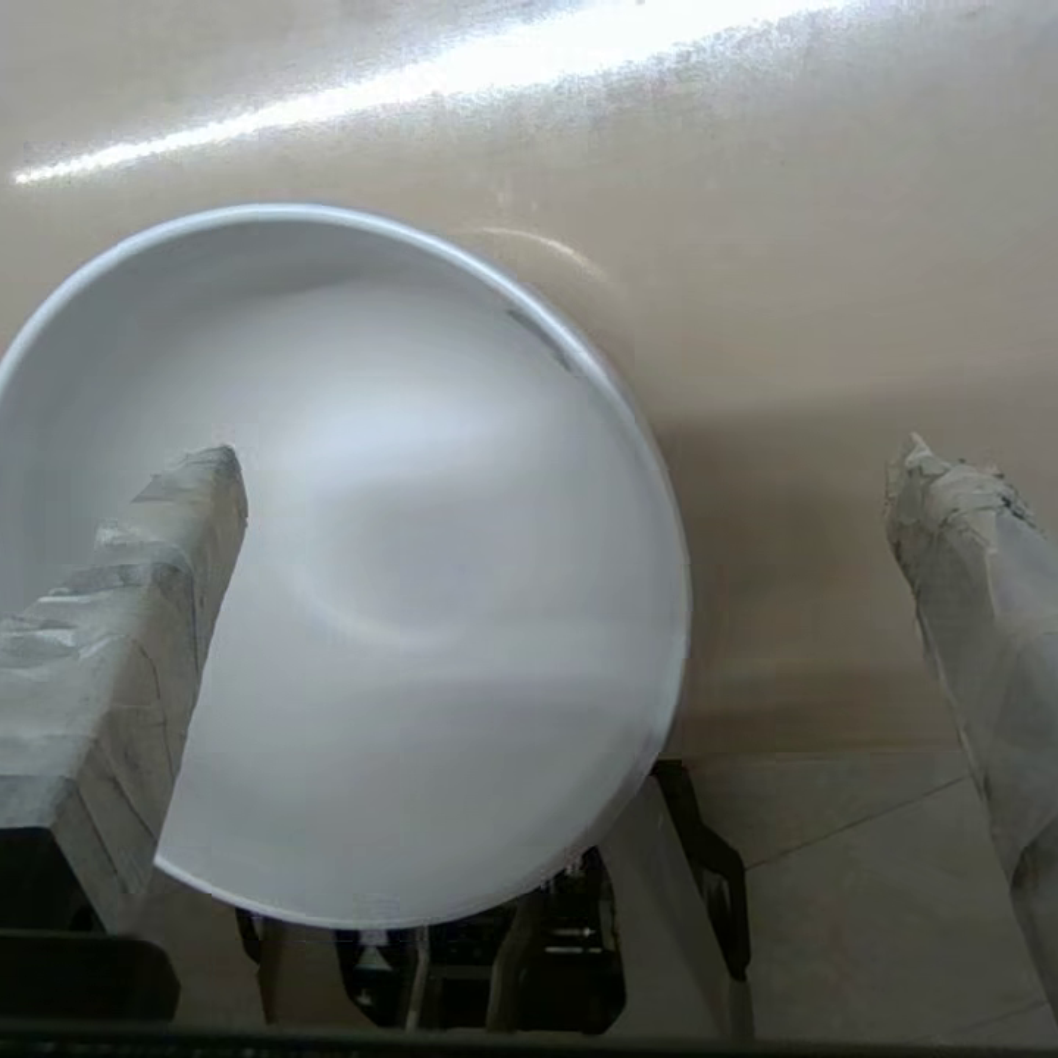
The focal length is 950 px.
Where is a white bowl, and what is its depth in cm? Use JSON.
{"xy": [451, 641], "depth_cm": 19.4}
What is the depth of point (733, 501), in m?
0.185
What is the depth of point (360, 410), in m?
0.183
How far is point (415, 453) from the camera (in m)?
0.187
